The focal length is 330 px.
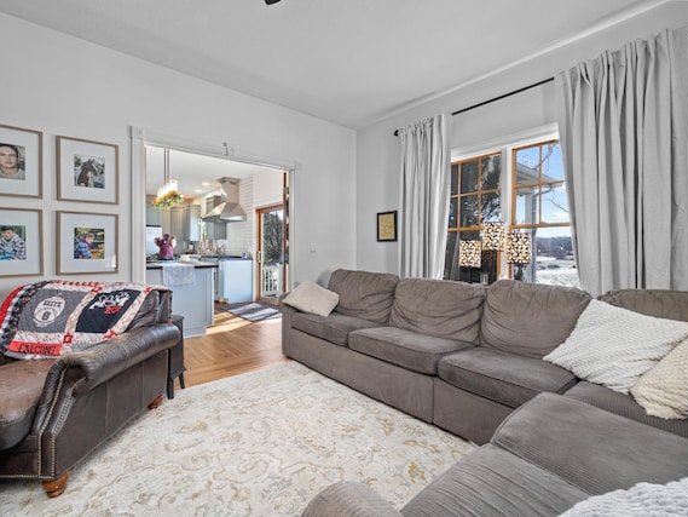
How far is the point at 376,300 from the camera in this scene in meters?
3.28

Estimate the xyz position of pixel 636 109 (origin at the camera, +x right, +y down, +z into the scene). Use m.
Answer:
(2.06, -1.05, 2.44)

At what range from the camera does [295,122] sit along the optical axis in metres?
4.16

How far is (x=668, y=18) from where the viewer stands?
2.38m

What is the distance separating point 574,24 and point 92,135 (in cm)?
399

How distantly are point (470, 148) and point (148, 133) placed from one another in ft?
10.5

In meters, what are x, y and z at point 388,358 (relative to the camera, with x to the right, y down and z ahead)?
(0.32, 0.73, 2.42)

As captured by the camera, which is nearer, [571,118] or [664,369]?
[664,369]

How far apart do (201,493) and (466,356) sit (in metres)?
1.66

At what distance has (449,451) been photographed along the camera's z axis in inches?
75.8

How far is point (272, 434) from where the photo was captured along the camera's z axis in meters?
2.02

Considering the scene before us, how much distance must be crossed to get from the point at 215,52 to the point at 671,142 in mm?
3526

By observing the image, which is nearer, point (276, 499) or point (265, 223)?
point (276, 499)

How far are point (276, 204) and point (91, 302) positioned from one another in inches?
182

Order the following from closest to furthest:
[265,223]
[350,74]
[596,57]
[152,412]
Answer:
[152,412], [596,57], [350,74], [265,223]

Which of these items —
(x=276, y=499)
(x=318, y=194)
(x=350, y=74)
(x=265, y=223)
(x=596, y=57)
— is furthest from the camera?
(x=265, y=223)

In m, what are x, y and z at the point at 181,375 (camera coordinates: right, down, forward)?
(-1.32, 0.95, 2.60)

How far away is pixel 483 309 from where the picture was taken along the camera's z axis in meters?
2.61

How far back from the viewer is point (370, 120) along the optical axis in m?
4.46

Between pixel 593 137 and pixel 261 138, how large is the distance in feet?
10.3

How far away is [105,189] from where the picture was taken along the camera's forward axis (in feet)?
9.17

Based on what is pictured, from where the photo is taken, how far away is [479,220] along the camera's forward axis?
361 centimetres
